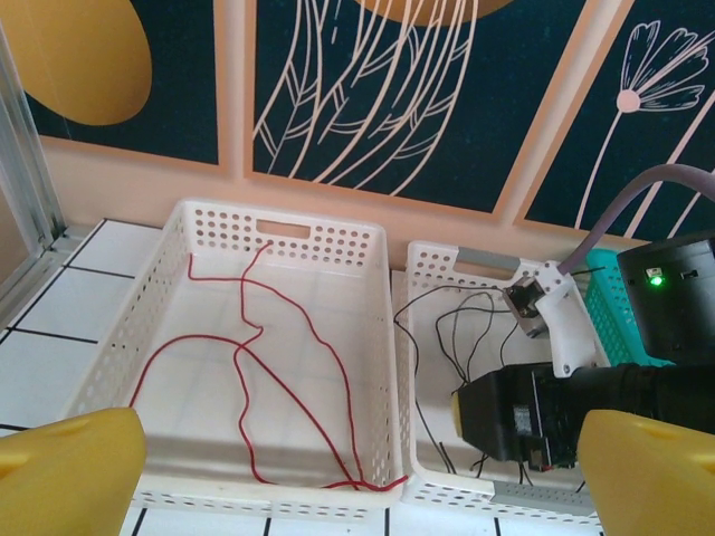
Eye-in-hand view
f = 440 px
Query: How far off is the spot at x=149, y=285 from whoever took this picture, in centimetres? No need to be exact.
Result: 45 centimetres
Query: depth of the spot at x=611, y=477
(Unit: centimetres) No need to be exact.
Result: 8 centimetres
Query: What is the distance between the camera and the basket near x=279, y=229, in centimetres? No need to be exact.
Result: 56 centimetres
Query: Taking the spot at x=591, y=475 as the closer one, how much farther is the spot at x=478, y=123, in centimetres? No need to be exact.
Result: 40 centimetres
